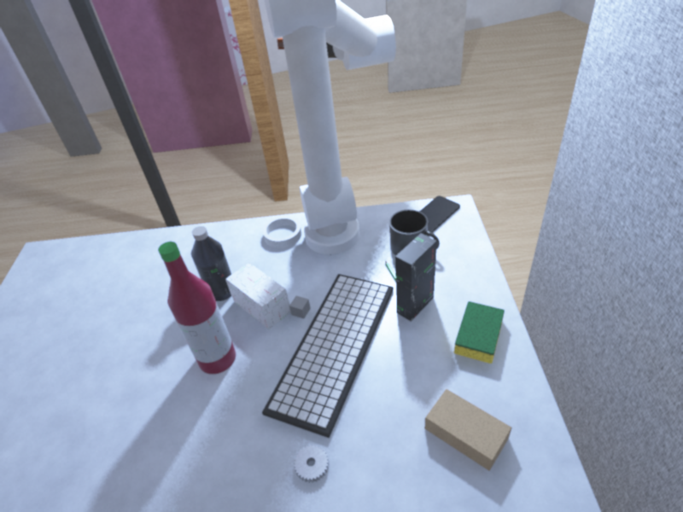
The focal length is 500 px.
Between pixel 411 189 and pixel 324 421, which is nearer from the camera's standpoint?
pixel 324 421

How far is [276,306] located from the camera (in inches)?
40.16

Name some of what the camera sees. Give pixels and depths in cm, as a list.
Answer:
- keyboard [329, 356]: 95.6 cm
- gear [312, 470]: 80.5 cm
- bottle [197, 314]: 85.3 cm

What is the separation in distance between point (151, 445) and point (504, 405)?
619 millimetres

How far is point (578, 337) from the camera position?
4.074 feet

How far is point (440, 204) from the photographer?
127.0 centimetres

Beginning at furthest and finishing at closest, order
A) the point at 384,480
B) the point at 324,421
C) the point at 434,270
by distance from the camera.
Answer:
1. the point at 434,270
2. the point at 324,421
3. the point at 384,480

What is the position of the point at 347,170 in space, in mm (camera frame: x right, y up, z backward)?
(34, 456, -2661)

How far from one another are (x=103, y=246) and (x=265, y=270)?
45.1 cm

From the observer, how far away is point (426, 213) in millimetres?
1248

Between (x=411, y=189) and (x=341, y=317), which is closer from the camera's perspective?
(x=341, y=317)

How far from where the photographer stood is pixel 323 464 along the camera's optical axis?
810 millimetres

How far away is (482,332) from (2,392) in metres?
0.943

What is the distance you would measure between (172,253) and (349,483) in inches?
18.11

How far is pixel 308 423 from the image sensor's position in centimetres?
86.3

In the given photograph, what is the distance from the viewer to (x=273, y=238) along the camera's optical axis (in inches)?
47.58

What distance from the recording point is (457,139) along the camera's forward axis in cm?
278.1

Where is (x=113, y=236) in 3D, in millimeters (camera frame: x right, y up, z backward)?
(-595, 50, -1308)
